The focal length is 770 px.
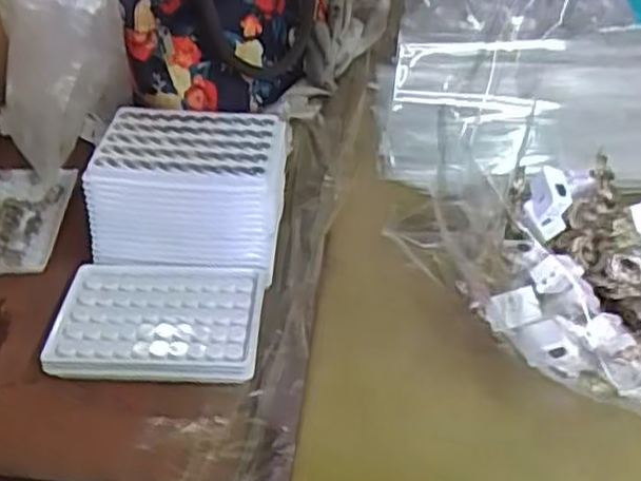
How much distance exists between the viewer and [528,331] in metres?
0.406

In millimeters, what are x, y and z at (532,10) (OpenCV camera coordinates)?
(214, -233, 782)

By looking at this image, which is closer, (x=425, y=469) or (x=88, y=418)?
(x=425, y=469)

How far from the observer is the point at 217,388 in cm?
47.2

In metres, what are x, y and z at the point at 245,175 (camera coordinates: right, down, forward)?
(-0.050, -0.043, 0.514)

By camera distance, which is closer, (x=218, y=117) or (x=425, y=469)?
(x=425, y=469)

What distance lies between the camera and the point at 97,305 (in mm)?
507

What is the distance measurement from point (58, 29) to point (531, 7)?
1.508 ft

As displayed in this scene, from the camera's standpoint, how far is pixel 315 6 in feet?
2.375

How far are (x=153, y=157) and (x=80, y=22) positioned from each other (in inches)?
5.31

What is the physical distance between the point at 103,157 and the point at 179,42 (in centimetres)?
13.2

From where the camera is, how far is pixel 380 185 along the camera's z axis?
1.882ft

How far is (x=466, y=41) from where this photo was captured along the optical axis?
643mm

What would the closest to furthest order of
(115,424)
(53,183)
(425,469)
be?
(425,469) → (115,424) → (53,183)

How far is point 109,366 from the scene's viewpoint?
0.469m

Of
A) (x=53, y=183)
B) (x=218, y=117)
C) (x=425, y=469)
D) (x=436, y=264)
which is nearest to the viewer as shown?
(x=425, y=469)

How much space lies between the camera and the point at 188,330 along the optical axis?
0.491m

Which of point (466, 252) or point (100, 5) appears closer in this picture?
point (466, 252)

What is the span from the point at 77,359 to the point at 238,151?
0.177 metres

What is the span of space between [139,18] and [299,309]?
0.249 metres

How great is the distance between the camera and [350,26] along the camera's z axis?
0.763m

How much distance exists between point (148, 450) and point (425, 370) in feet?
0.546

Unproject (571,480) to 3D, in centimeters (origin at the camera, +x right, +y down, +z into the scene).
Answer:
(12.6, 12.0, 38.9)
